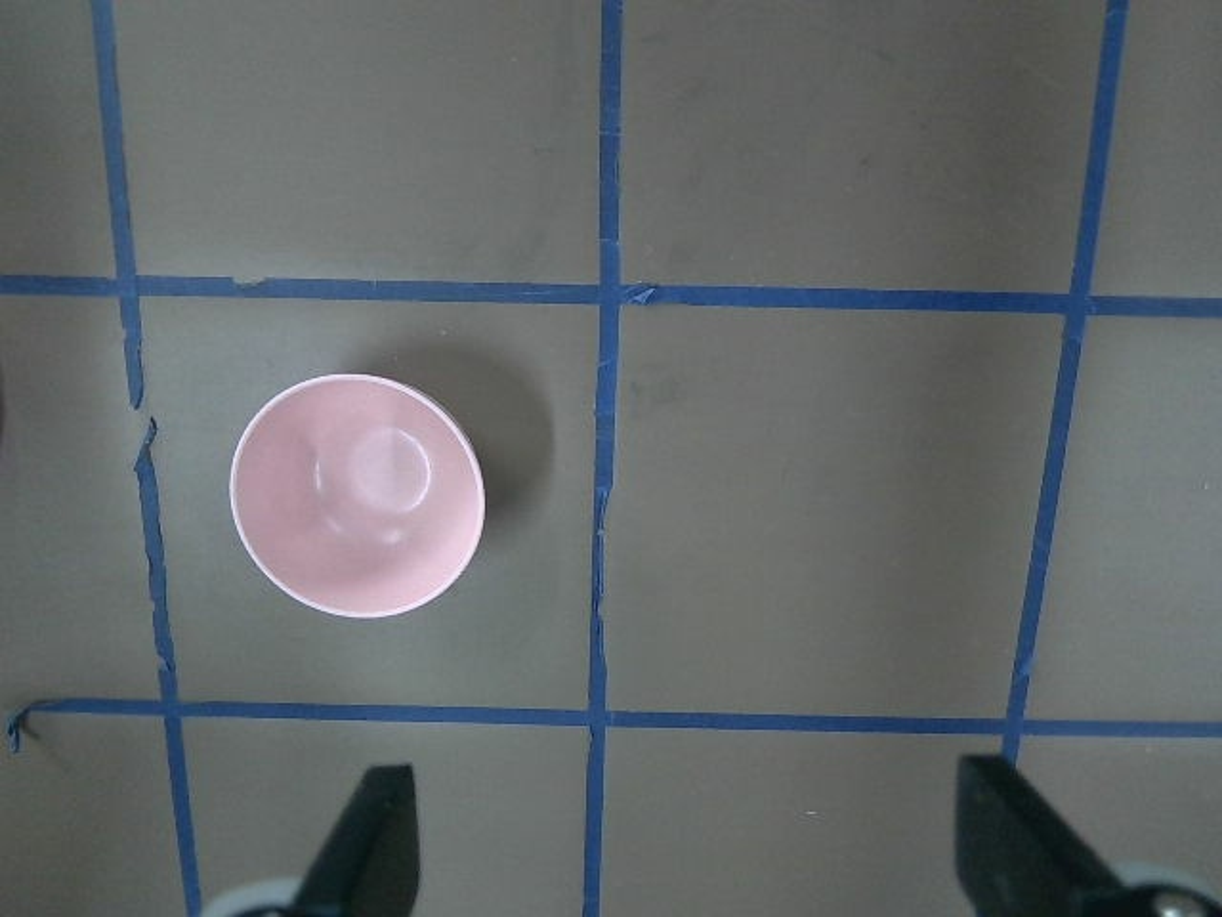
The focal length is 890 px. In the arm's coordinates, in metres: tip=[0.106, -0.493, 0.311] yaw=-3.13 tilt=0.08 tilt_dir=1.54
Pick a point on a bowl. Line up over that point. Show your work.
Bowl: pixel (354, 476)
Going straight down, the gripper lands at: (643, 465)
Error right in the picture ~ -0.151 m
Error up in the picture ~ -0.002 m
Picture right, in the arm's axes = (cos(yaw), sin(yaw)) = (cos(-3.13), sin(-3.13)) = (-1.000, -0.012)
Picture up, in the arm's axes = (-sin(yaw), cos(yaw)) = (0.012, -1.000)
Move = error right * picture right + error up * picture up = -0.151 * (-1.000, -0.012) + (-0.002) * (0.012, -1.000) = (0.151, 0.004) m
New position = tip + move = (0.106, -0.493) + (0.151, 0.004) = (0.257, -0.489) m
Length of the move = sqrt(0.151**2 + 0.004**2) = 0.151 m
Lined up already (within 0.02 m)? 0.151 >= 0.02, so no
